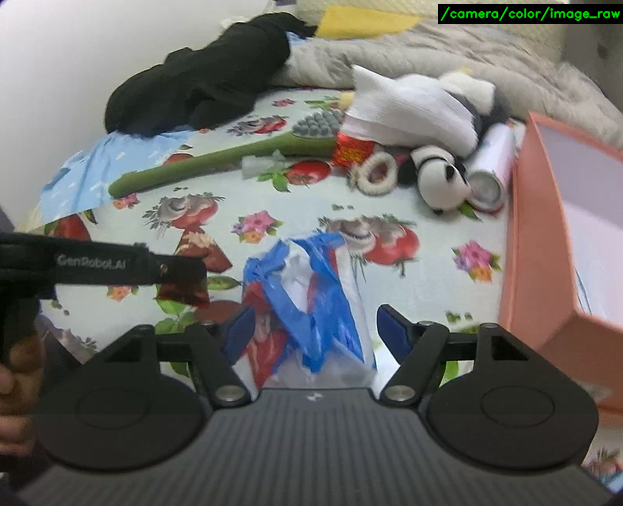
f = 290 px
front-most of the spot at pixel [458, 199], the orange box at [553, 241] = The orange box at [553, 241].
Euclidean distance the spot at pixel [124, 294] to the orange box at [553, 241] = 402 millimeters.
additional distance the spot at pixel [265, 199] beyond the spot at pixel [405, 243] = 74 millimeters.
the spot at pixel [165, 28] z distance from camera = 1098 millimeters.
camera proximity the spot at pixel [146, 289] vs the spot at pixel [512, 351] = The spot at pixel [512, 351].
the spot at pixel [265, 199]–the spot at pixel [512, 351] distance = 343 millimeters.
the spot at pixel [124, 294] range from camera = 270 millimeters.
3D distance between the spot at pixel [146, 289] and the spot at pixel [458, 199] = 367 millimeters.
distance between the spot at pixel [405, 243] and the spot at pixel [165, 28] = 1680 millimeters.
